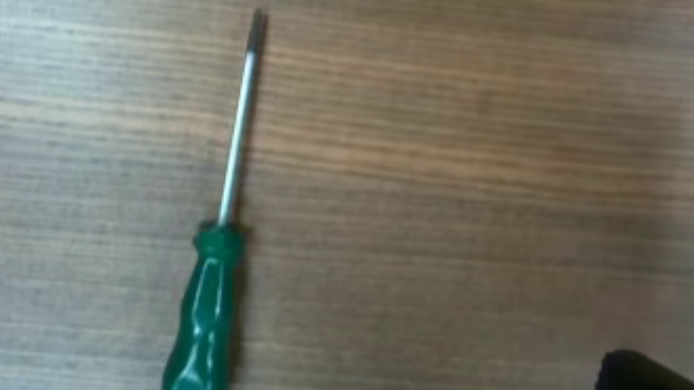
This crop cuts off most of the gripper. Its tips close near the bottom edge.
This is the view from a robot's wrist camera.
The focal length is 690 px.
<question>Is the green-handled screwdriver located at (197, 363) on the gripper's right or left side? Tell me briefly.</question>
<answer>Left!</answer>
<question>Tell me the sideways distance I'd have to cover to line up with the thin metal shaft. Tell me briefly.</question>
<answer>Around 0.5 centimeters left.</answer>
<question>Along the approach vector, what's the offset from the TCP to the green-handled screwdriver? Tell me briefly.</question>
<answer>Still 8.0 centimeters.</answer>
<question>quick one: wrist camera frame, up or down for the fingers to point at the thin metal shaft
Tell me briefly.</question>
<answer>Move the hand up.</answer>
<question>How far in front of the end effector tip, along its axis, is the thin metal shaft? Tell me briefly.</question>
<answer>13.0 centimeters or so.</answer>
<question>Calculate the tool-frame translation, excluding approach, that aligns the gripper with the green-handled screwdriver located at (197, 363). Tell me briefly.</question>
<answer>It's 2.2 centimeters left and 7.4 centimeters down.</answer>
